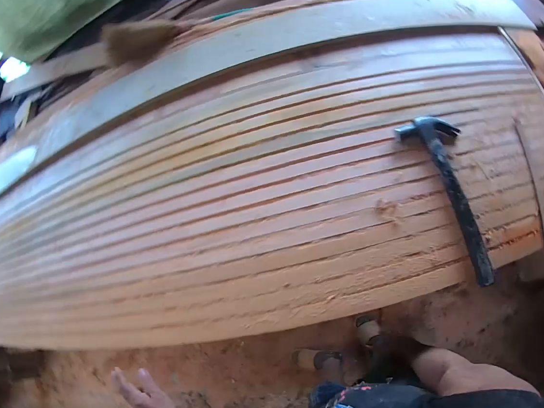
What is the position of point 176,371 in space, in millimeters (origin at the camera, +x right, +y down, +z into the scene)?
(-488, 856, 1295)

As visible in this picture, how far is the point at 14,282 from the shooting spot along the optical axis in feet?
1.832

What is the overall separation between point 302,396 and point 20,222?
1.289 metres

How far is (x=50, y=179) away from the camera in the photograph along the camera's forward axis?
0.671 meters

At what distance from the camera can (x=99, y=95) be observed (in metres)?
0.716

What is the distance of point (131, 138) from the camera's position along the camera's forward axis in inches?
25.41

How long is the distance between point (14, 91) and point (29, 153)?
2.877 feet

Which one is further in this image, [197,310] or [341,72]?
[341,72]

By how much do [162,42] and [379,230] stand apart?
28.00 inches

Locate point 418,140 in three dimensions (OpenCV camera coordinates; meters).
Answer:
(0.276, -0.123, 0.504)

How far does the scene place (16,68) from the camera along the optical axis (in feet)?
3.956

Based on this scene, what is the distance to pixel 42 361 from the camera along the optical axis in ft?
4.149

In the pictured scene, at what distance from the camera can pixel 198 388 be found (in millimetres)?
1202

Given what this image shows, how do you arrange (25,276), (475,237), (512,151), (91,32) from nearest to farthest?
(475,237)
(512,151)
(25,276)
(91,32)

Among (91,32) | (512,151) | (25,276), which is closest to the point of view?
(512,151)

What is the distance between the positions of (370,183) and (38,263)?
798 millimetres

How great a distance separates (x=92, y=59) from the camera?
0.910 meters

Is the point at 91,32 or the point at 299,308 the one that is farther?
the point at 91,32

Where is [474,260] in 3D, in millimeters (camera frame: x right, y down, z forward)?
(349, 89, 415)

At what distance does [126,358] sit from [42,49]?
1.754 meters

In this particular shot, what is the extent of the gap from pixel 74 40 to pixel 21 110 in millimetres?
421

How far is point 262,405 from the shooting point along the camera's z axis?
1116 mm

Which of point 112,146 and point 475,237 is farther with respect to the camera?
point 112,146
